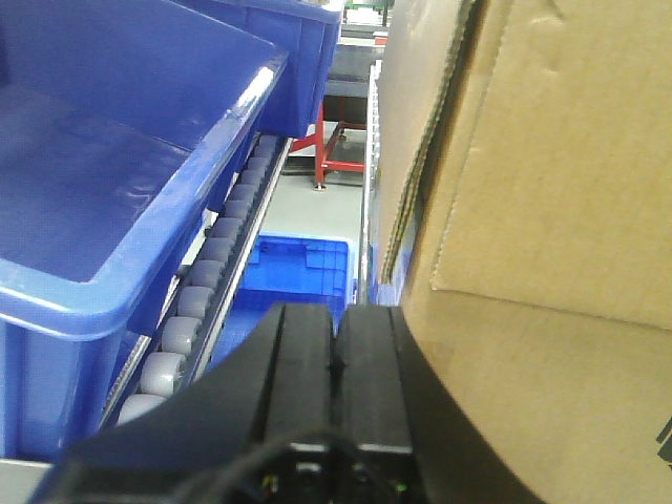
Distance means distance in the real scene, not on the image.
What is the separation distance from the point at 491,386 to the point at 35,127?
1.776ft

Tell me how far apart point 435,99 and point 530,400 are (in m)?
0.13

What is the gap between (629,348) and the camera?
0.664 feet

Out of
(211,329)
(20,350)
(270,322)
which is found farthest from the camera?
(211,329)

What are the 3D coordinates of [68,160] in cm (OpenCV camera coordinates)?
(-26.2, -6.9, 53.6)

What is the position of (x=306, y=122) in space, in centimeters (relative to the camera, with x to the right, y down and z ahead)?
(-2.4, -13.8, 68.1)

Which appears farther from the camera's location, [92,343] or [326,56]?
[326,56]

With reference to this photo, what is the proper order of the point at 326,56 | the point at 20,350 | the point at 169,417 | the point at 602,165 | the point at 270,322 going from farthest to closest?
1. the point at 326,56
2. the point at 20,350
3. the point at 602,165
4. the point at 270,322
5. the point at 169,417

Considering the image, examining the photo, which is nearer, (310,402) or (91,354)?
(310,402)

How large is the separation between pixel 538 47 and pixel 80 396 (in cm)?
24.9

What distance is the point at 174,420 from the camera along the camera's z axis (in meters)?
0.07

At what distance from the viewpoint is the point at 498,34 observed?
0.16 metres

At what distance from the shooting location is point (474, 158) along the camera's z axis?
173 mm

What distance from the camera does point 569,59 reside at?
0.514 ft

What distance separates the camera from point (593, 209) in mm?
175

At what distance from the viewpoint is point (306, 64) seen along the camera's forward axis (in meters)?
0.61

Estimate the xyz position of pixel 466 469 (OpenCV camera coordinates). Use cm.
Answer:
(1.8, 3.0, 6.5)

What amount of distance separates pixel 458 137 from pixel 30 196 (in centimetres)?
43.7

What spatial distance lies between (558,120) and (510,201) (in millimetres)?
30

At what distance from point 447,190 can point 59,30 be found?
0.55 metres

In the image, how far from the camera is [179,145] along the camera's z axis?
2.035ft

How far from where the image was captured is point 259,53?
0.57 metres

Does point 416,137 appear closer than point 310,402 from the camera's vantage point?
No
